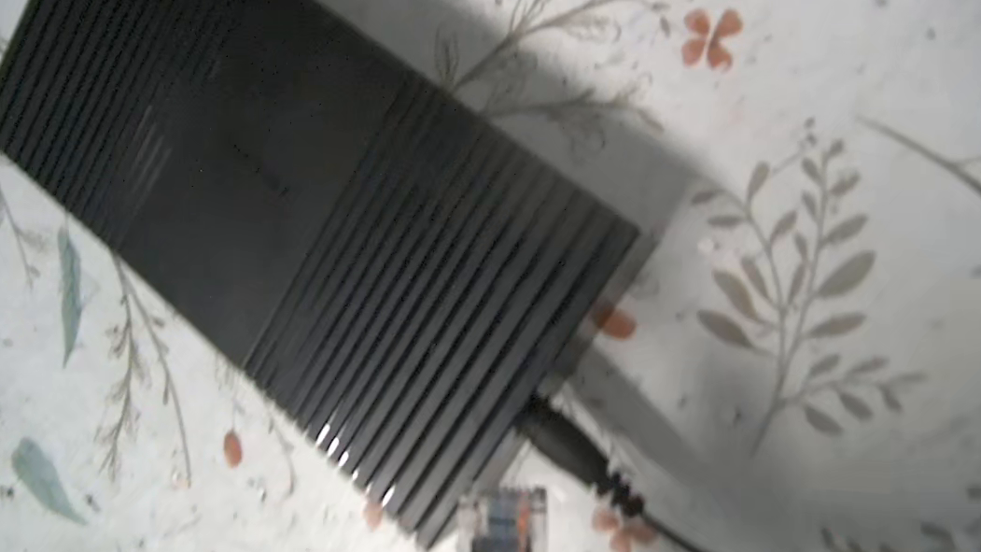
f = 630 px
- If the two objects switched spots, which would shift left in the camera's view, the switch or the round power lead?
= the round power lead
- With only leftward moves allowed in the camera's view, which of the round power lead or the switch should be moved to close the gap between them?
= the round power lead
